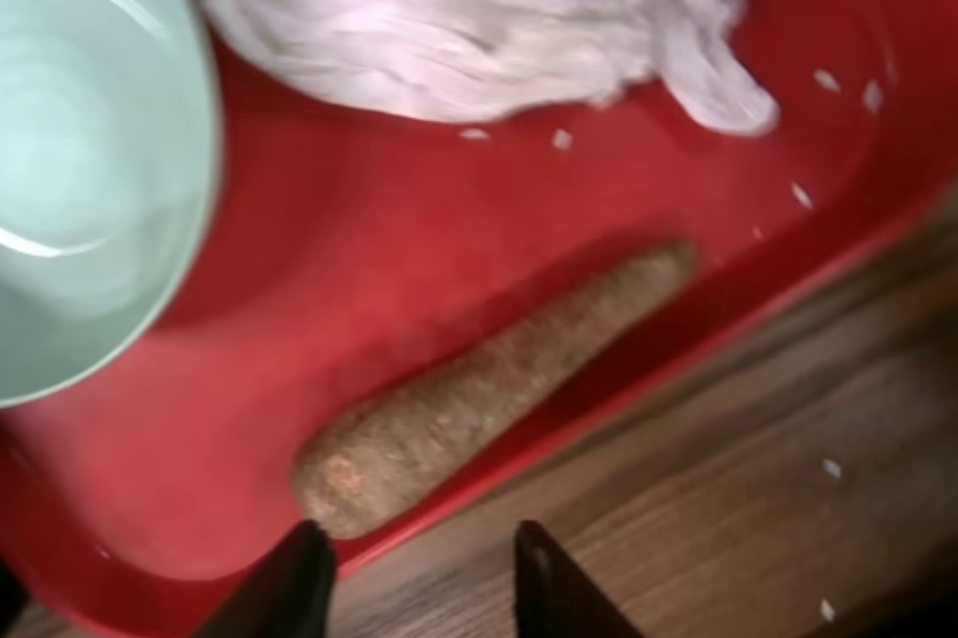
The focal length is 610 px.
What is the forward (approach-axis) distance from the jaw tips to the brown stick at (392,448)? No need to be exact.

About 0.05m, forward only.

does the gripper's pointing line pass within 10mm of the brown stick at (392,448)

No.

